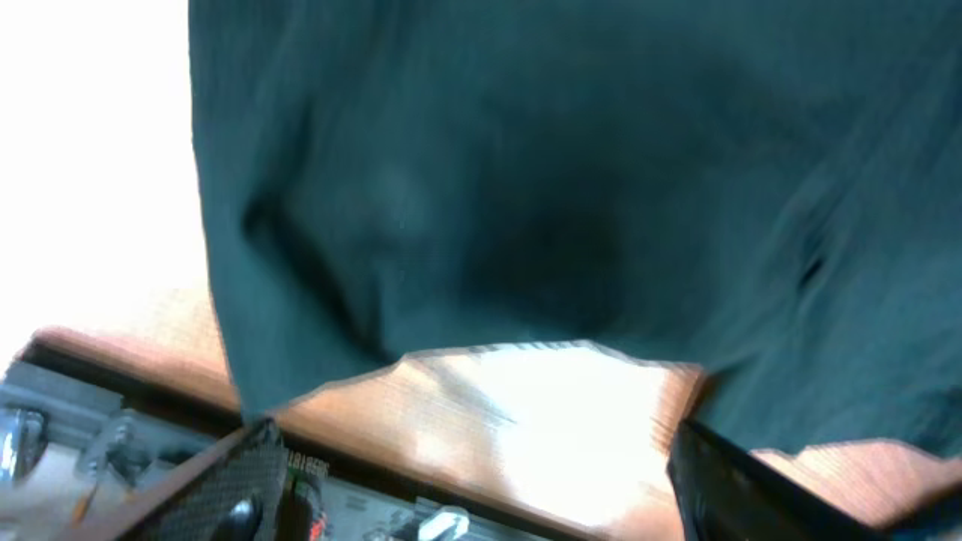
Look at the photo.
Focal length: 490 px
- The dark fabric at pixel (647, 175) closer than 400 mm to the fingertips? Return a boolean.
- True
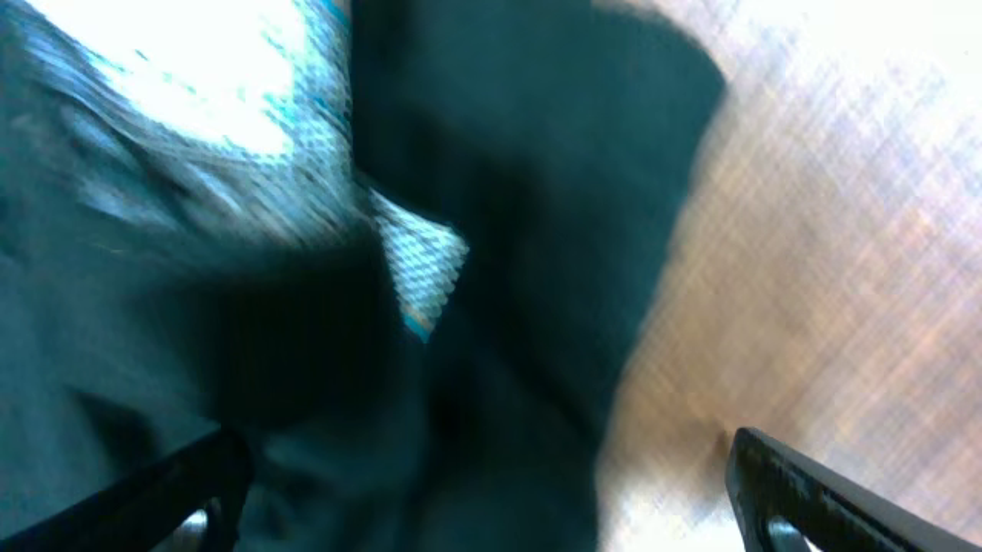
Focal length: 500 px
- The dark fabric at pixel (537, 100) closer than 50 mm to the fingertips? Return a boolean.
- False
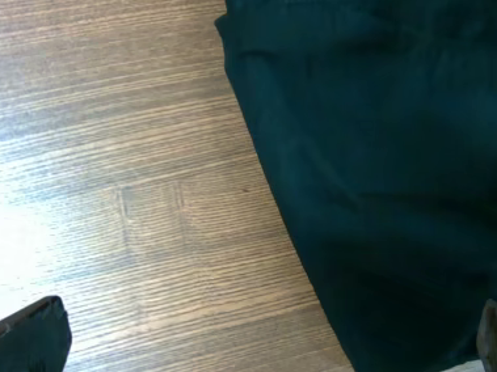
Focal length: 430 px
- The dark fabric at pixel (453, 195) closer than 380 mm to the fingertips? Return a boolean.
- True
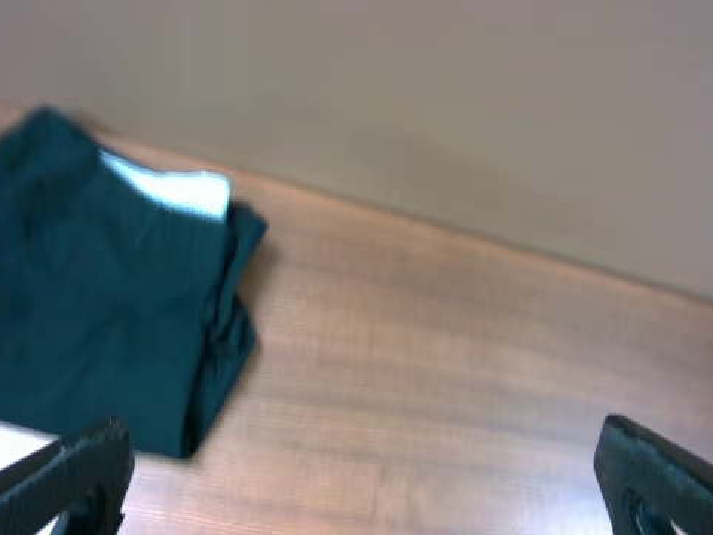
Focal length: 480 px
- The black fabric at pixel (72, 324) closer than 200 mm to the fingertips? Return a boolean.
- False
